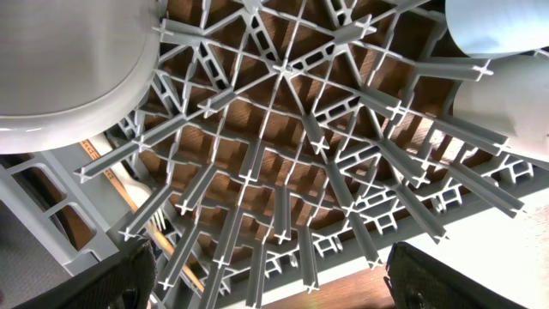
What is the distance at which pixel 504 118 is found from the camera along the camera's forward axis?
19.0 centimetres

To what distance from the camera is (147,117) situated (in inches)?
10.55

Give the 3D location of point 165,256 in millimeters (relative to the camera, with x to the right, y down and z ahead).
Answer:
(-119, 114, 311)

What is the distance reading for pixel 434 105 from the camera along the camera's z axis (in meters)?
0.255

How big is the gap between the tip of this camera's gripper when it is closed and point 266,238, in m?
0.211

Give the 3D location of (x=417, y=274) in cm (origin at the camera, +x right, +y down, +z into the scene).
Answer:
(4.1, 3.4, 7.7)

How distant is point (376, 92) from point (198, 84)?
150 mm

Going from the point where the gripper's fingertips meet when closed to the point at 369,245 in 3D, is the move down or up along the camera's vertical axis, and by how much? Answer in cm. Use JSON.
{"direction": "down", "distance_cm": 3.9}

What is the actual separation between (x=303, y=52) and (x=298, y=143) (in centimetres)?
8.1

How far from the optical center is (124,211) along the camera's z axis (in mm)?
279

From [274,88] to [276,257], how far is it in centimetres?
18.0

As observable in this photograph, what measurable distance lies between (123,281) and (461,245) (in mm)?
352

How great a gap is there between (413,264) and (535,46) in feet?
0.575

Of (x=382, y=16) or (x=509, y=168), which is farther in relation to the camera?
(x=509, y=168)

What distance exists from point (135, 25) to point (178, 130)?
0.097 metres

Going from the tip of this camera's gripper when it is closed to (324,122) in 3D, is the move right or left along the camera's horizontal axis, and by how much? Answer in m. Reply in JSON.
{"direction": "right", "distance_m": 0.048}

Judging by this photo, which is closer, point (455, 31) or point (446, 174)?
point (455, 31)

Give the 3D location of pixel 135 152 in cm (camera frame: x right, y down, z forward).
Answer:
(-12.7, -0.2, 26.0)

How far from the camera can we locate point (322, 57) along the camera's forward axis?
0.788 feet

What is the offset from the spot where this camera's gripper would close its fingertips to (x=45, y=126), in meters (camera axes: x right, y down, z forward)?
(-0.123, -0.050, 0.056)

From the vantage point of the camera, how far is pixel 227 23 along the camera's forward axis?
23.2cm

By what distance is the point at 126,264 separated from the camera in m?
0.076

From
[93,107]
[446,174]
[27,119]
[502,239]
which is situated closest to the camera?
[27,119]

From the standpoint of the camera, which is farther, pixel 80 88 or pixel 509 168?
pixel 509 168

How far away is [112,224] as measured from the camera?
261 millimetres

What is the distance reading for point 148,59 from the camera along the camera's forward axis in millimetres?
192

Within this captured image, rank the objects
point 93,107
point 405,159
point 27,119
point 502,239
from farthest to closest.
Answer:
point 502,239, point 405,159, point 93,107, point 27,119
